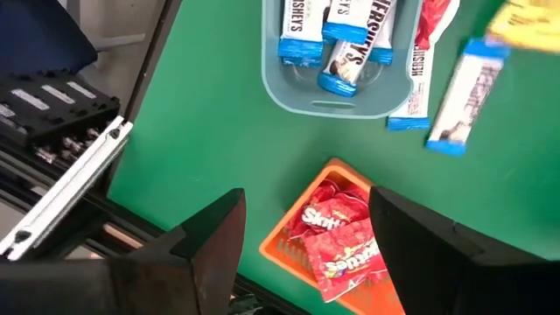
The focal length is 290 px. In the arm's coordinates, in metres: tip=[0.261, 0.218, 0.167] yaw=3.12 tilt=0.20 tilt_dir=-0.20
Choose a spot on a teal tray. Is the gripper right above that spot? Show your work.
Teal tray: at (302, 91)
Spot straight below the gripper: (325, 120)
Error right in the image ≈ -0.020 m
Error up in the image ≈ 0.029 m
Image right, in the arm's axes = (cos(yaw), sin(yaw)) = (cos(3.12), sin(3.12)) = (-1.000, 0.022)
Image up, in the arm's axes = (-sin(yaw), cos(yaw)) = (-0.022, -1.000)
Move = error right × image right + error up × image up = -0.020 × (-1.000, 0.022) + 0.029 × (-0.022, -1.000) = (0.019, -0.029) m
New position = tip + move = (0.261, 0.218) + (0.019, -0.029) = (0.280, 0.189) m
Length of the move = √(0.019² + (-0.029)²) = 0.035 m
Lined up (within 0.02 m)? 0.035 ≥ 0.02, so no
